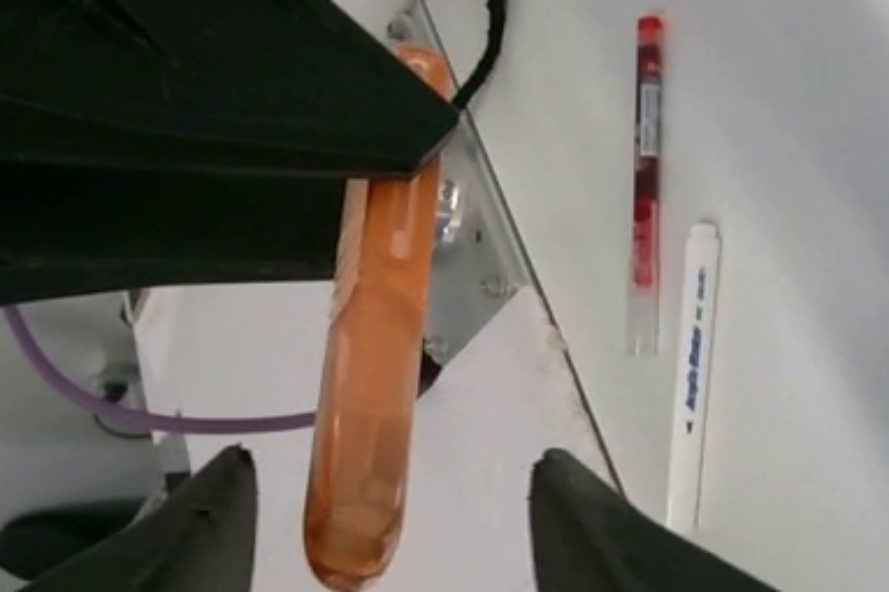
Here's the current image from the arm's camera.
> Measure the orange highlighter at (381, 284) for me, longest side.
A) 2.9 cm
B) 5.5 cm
B
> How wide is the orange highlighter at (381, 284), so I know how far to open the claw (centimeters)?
1.2 cm
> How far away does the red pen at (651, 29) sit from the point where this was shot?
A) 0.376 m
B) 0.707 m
A
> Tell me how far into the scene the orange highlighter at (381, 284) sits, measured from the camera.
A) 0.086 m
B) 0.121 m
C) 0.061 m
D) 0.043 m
B
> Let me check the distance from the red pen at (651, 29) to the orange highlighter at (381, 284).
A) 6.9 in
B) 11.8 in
B
